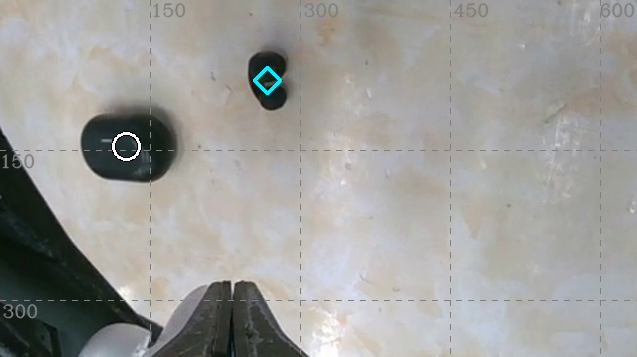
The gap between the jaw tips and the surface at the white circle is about 21 cm.
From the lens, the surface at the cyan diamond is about 28 cm away.
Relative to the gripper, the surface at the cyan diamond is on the right.
